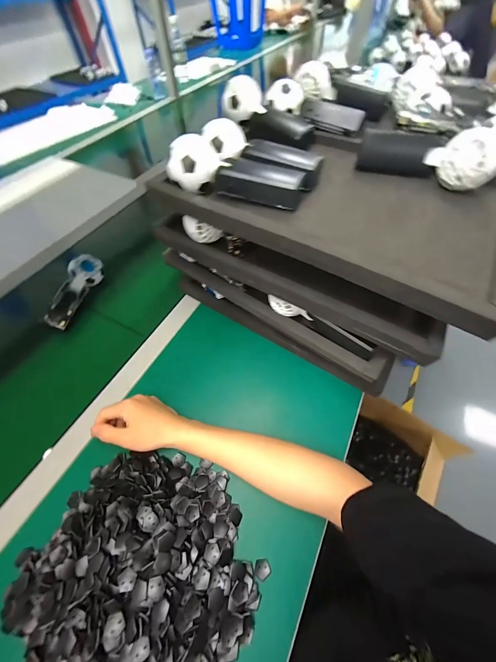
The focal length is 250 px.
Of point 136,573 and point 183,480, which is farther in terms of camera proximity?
point 183,480

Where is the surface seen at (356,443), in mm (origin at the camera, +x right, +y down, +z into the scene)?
(388, 403, 907)

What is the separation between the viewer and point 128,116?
47.07 inches

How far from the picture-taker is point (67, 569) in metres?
0.293

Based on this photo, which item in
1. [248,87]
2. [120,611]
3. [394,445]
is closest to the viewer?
[120,611]

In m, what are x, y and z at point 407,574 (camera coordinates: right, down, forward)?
(0.142, 0.217, 0.225)

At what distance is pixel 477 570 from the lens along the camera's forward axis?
0.203m

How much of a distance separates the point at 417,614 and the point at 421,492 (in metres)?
0.664

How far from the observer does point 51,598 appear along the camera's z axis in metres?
0.280

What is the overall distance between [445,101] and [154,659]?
2.575ft

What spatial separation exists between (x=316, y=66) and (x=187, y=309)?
0.510 m

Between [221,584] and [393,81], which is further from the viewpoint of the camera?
[393,81]

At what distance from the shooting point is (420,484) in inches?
28.63

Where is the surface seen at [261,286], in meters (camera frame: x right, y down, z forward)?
(0.018, -0.061, 0.349)

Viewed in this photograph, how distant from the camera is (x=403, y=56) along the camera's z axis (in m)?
1.128

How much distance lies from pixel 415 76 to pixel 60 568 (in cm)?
90.9

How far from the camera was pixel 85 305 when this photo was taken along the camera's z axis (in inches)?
20.96

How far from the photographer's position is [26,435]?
645mm

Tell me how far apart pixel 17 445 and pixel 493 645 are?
879 mm

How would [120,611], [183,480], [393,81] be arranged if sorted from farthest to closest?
[393,81] > [183,480] > [120,611]

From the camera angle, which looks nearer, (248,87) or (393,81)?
(248,87)

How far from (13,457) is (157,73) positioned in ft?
6.025

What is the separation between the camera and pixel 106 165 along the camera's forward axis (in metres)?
1.299
